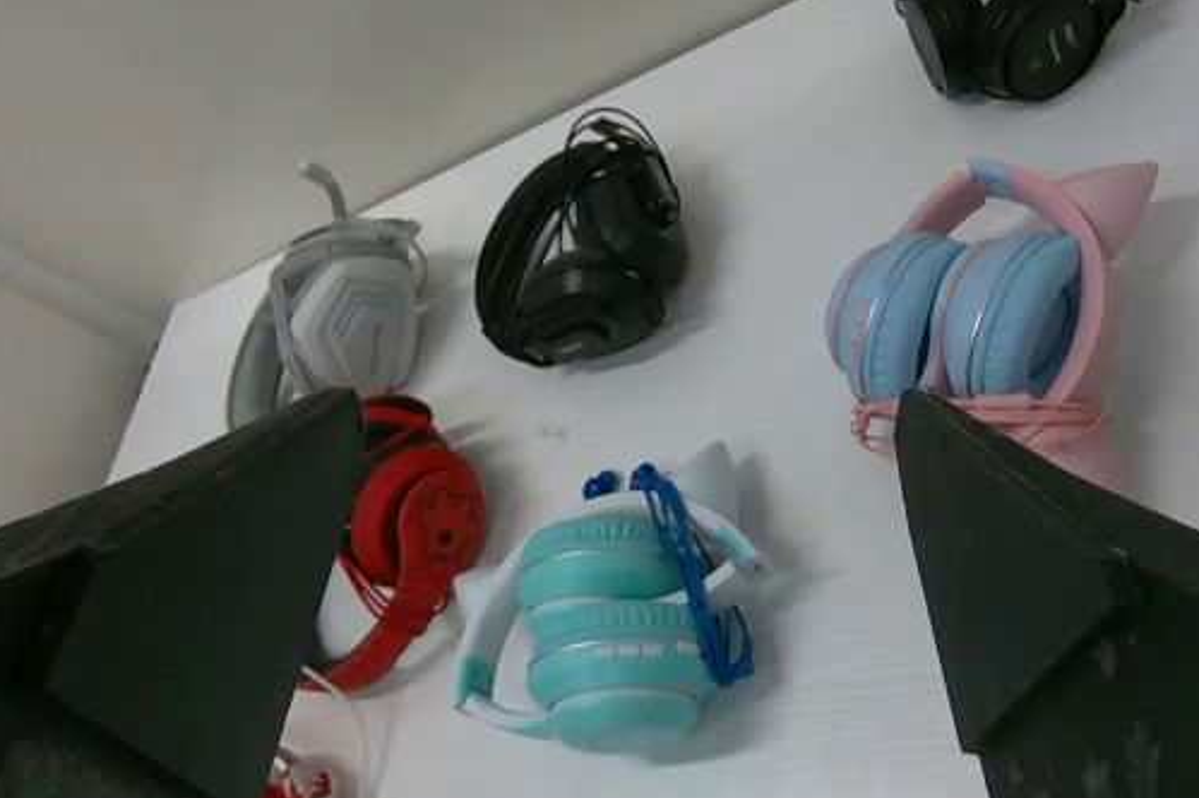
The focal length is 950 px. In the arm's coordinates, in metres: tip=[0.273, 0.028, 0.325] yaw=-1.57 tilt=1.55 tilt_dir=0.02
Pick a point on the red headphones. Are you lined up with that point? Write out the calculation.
Red headphones: at (416, 520)
Where the gripper would land if lowered vertically: (1097, 780)
Gap right in the image ≈ -0.314 m
Gap up in the image ≈ 0.152 m
Image right, in the arm's axes = (cos(yaw), sin(yaw)) = (cos(-1.57), sin(-1.57)) = (0.001, -1.000)
Image up, in the arm's axes = (-sin(yaw), cos(yaw)) = (1.000, 0.001)
Move = gap right × image right + gap up × image up = -0.314 × (0.001, -1.000) + 0.152 × (1.000, 0.001) = (0.152, 0.314) m
Target = tip + move = (0.273, 0.028) + (0.152, 0.314) = (0.425, 0.342) m
Length of the move = √(0.152² + 0.314²) = 0.349 m
Lined up (within 0.02 m)? 0.349 ≥ 0.02, so no
